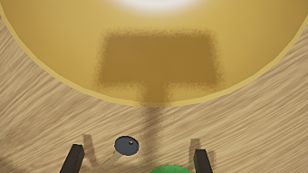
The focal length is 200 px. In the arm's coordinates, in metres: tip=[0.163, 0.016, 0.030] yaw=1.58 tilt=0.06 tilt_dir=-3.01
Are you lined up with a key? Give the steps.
Key: at (122, 149)
Spot straight below the gripper: (140, 135)
Gap right in the picture ≈ -0.015 m
Gap up in the picture ≈ -0.016 m
Picture right, in the arm's axes = (cos(yaw), sin(yaw)) = (cos(1.58), sin(1.58)) = (-0.009, 1.000)
Picture up, in the arm's axes = (-sin(yaw), cos(yaw)) = (-1.000, -0.009)
Move = gap right × picture right + gap up × picture up = -0.015 × (-0.009, 1.000) + (-0.016) × (-1.000, -0.009) = (0.016, -0.015) m
New position = tip + move = (0.163, 0.016) + (0.016, -0.015) = (0.179, 0.001) m
Distance to move = √(0.016² + (-0.015)²) = 0.022 m
Lined up (within 0.02 m)? 0.022 ≥ 0.02, so no
